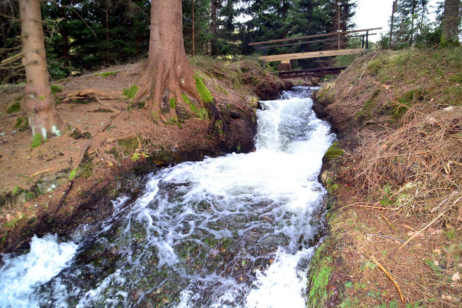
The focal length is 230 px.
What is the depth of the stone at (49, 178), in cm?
414.5
